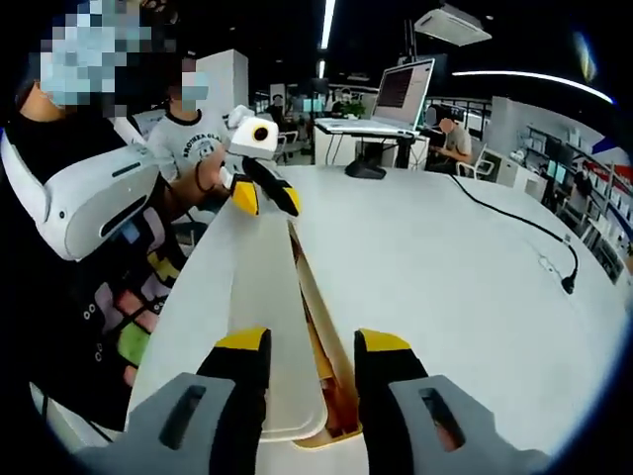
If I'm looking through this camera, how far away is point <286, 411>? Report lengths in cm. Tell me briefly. Around 7.7 cm.
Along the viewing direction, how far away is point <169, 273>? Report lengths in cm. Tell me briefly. It's 23.6 cm away.
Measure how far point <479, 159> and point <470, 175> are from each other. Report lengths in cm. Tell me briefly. Best guess: 25.1 cm.
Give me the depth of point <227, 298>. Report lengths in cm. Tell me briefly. 19.0 cm from the camera.
